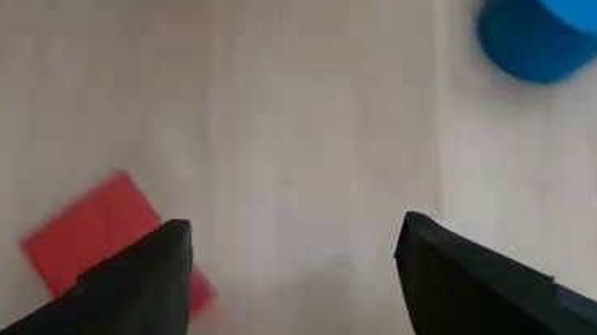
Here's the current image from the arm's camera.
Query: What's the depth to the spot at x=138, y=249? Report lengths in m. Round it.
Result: 0.09
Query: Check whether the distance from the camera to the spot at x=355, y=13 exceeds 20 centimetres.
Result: Nope.
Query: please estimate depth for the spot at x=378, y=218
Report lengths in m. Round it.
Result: 0.15
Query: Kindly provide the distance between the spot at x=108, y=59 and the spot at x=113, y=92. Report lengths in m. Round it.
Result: 0.01
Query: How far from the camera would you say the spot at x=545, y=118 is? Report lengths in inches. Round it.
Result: 7
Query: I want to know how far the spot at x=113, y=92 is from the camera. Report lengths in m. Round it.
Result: 0.15
